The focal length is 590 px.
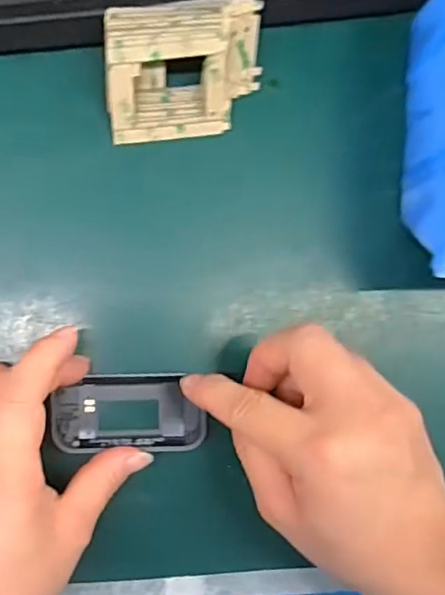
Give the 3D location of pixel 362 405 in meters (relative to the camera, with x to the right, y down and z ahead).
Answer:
(0.052, 0.042, 0.232)

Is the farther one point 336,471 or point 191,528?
point 191,528

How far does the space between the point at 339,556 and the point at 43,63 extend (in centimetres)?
25.5

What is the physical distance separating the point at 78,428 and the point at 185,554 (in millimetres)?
82

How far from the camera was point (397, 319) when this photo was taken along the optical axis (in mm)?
325

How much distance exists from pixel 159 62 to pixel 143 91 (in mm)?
14

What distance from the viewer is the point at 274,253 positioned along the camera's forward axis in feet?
1.051

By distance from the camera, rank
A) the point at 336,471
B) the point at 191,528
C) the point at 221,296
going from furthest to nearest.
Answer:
the point at 221,296 > the point at 191,528 > the point at 336,471

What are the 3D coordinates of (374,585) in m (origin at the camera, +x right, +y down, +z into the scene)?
(0.063, 0.120, 0.240)

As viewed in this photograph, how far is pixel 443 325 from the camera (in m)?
0.331

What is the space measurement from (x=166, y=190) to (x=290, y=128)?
0.066 metres

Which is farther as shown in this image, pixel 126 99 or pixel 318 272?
pixel 318 272

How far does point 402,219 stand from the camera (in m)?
0.323

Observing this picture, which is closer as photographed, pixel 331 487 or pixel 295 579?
pixel 331 487

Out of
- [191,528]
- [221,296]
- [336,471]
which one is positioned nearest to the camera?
[336,471]

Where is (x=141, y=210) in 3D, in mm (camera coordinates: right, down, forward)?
(-42, -41, 306)

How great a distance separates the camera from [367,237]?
0.325 m

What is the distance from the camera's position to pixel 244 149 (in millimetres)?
315

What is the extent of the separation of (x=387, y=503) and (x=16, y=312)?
0.189m

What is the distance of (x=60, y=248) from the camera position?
0.294 metres

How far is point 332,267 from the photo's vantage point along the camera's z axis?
323mm

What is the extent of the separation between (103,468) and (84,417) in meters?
0.031

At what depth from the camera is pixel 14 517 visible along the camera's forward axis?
0.214 meters
